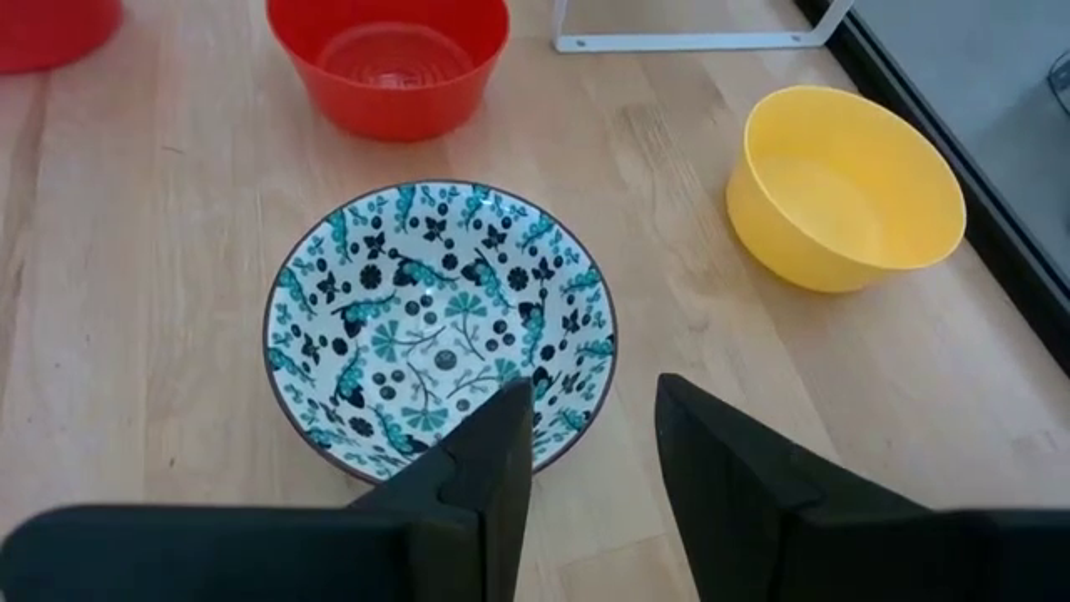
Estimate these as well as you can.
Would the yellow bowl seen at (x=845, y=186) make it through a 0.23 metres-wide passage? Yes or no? Yes.
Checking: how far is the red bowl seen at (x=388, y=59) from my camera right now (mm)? ~318 millimetres.
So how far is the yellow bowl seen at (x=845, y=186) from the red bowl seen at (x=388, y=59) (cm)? ~28.2 centimetres.
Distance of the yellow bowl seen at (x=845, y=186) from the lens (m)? ~0.323 metres.
